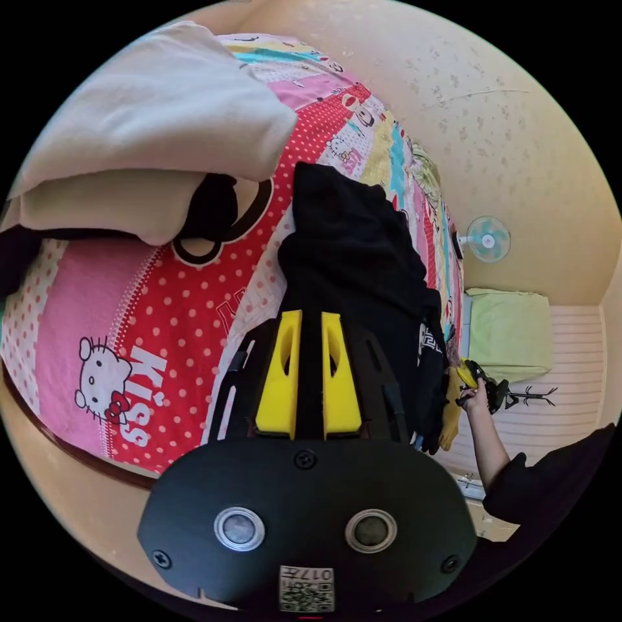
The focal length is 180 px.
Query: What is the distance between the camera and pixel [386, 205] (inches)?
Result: 16.3 inches.
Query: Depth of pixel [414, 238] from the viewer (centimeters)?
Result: 60.8 centimeters.
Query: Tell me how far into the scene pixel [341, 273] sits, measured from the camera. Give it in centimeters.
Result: 29.4 centimeters.
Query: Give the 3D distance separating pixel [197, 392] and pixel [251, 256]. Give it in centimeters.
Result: 17.9 centimeters.
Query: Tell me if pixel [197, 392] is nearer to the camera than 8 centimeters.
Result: No.
